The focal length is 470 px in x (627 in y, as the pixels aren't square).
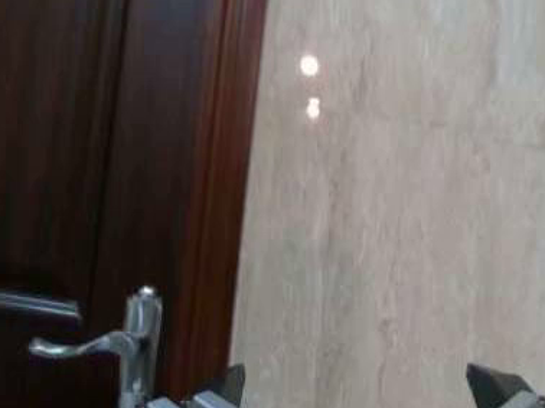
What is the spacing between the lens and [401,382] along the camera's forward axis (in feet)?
1.475

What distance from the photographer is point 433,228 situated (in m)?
0.458

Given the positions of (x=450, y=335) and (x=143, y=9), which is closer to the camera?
(x=450, y=335)

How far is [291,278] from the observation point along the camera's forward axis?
1.533 ft

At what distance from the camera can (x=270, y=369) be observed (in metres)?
0.463

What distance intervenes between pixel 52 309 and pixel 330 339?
337 mm

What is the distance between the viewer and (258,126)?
0.481m

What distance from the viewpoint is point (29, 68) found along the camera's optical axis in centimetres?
61.0

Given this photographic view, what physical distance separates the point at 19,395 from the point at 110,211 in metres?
0.192

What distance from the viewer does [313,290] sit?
0.465m

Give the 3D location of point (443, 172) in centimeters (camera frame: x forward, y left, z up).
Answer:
(46.1, -17.6, 2.4)

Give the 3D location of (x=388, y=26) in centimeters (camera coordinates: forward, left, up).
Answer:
(47.7, -12.2, 13.8)

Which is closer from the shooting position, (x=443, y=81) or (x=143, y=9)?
(x=443, y=81)

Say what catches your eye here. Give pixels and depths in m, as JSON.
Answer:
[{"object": "silver door handle", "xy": [105, 340], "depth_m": 0.534}]

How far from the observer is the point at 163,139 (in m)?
0.587

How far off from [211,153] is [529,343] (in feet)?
1.154

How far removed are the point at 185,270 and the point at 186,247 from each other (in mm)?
17
